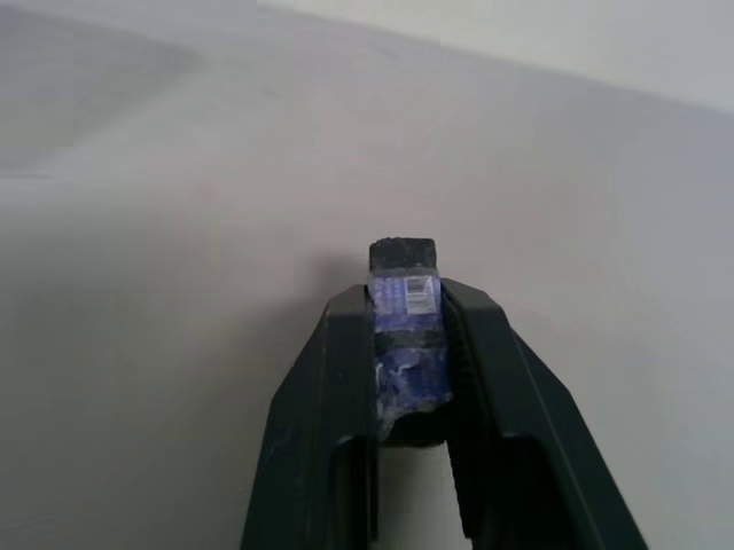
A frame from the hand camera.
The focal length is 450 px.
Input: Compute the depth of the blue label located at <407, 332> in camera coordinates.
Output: 3.2 in
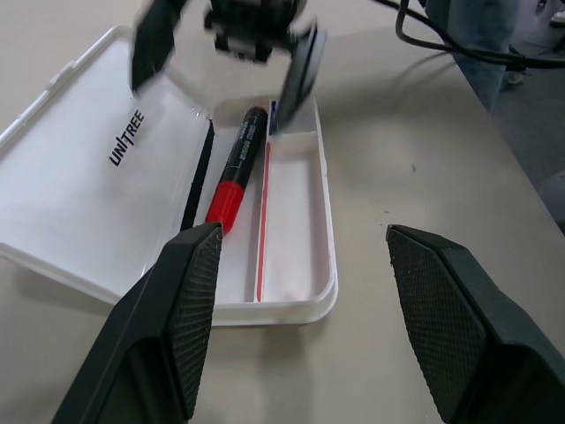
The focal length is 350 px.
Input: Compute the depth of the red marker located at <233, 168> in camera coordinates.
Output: 8.9 in
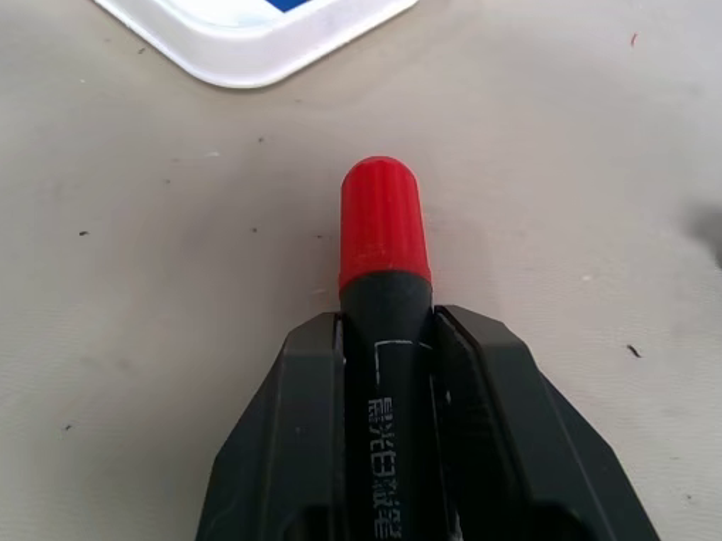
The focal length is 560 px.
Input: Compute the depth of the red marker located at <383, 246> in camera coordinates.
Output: 3.9 in
